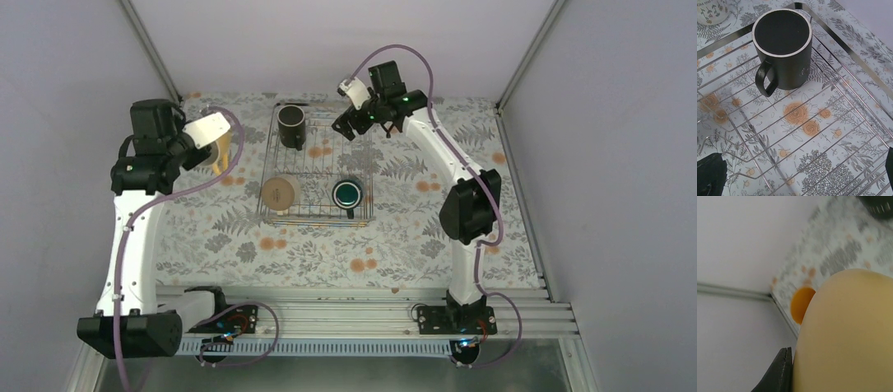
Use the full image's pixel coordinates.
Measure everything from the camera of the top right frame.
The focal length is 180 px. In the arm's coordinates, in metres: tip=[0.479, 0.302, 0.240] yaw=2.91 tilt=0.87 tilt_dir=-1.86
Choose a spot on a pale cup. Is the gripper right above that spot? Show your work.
Pale cup: pixel (707, 10)
Where the gripper would land: (803, 173)
Gap right in the image: about -0.210 m
Gap up in the image: about 0.322 m
Image right, in the arm's axes = (cos(yaw), sin(yaw)) = (cos(2.91), sin(2.91)) = (-0.973, 0.230)
Image up, in the arm's axes = (-sin(yaw), cos(yaw)) = (-0.230, -0.973)
Move = gap right * image right + gap up * image up = -0.210 * (-0.973, 0.230) + 0.322 * (-0.230, -0.973) = (0.130, -0.362) m
Target = tip + move = (0.479, 0.302) + (0.130, -0.362) = (0.609, -0.060) m
Distance to move = sqrt(0.130^2 + (-0.362)^2) = 0.385 m
Lined up (within 0.02 m)? 0.385 >= 0.02, so no
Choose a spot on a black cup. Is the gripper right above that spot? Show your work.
Black cup: pixel (782, 47)
Where the gripper would land: (803, 173)
Gap right in the image: about -0.030 m
Gap up in the image: about 0.150 m
Image right, in the arm's axes = (cos(yaw), sin(yaw)) = (cos(2.91), sin(2.91)) = (-0.973, 0.230)
Image up, in the arm's axes = (-sin(yaw), cos(yaw)) = (-0.230, -0.973)
Move = gap right * image right + gap up * image up = -0.030 * (-0.973, 0.230) + 0.150 * (-0.230, -0.973) = (-0.005, -0.153) m
Target = tip + move = (0.479, 0.302) + (-0.005, -0.153) = (0.474, 0.149) m
Distance to move = sqrt((-0.005)^2 + (-0.153)^2) = 0.153 m
Lined up (within 0.02 m)? 0.153 >= 0.02, so no
